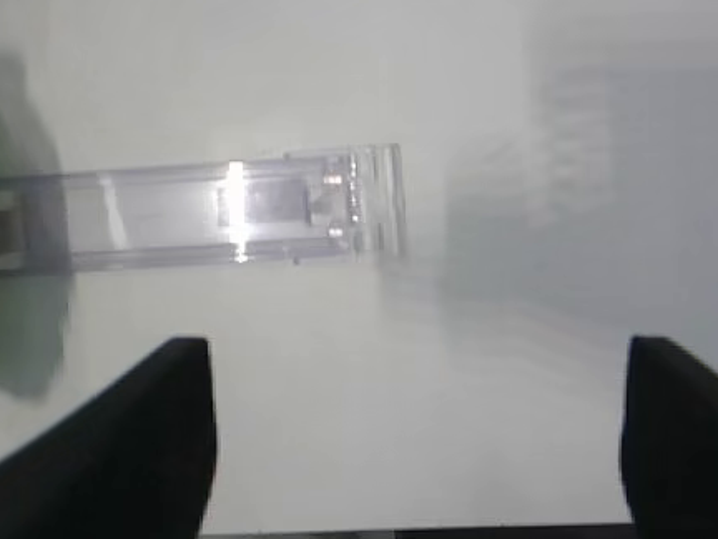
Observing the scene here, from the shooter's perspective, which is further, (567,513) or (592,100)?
(567,513)

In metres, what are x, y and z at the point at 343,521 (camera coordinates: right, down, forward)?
(-0.005, 0.088, 0.291)

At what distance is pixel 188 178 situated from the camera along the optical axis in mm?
277

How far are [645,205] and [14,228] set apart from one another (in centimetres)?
20.9

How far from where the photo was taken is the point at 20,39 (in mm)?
276

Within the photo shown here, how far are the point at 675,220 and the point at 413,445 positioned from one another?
11.7 cm

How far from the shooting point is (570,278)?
0.885 ft

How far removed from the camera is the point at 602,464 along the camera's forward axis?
278mm

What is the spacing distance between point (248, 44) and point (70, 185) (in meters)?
0.077

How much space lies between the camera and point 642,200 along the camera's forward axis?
263 mm

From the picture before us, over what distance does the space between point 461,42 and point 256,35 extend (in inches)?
2.66

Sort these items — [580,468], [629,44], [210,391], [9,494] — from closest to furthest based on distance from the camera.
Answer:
1. [9,494]
2. [210,391]
3. [629,44]
4. [580,468]

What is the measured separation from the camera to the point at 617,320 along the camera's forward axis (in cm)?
27.0

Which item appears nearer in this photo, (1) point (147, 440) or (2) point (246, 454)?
(1) point (147, 440)

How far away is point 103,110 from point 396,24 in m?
0.102

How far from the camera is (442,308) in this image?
27.6 centimetres

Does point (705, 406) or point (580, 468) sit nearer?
point (705, 406)

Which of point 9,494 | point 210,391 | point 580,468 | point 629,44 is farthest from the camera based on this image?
point 580,468

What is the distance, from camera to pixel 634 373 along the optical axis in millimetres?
113

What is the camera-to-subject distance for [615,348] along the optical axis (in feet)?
0.892

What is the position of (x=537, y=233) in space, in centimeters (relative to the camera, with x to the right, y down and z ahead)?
(6.0, -1.2, 26.9)

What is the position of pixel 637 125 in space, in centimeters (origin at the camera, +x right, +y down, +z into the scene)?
(9.2, -4.7, 26.0)

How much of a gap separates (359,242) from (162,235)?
0.220 ft
